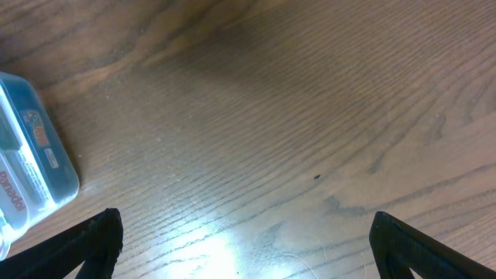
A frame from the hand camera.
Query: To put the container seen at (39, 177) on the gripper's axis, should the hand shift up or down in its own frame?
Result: Down
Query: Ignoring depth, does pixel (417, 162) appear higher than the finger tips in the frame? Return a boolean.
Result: True
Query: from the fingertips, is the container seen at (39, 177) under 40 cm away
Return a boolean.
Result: True
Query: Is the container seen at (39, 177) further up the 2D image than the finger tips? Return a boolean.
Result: True
